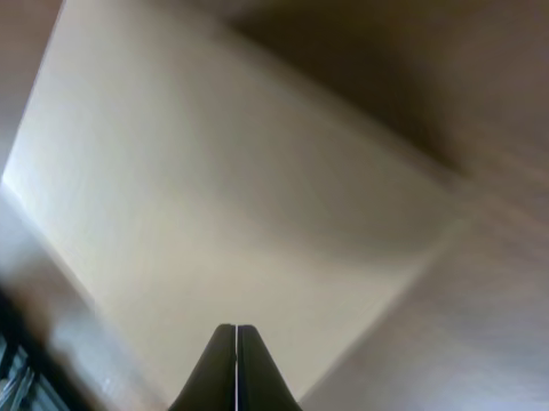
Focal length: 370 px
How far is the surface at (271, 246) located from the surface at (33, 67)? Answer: Estimated: 35 cm.
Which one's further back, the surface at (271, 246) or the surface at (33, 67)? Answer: The more distant is the surface at (33, 67).
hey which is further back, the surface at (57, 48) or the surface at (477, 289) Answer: My answer is the surface at (477, 289).
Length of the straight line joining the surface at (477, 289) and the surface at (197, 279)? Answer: 15 cm or so.
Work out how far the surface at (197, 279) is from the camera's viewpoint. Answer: It's 14 cm away.
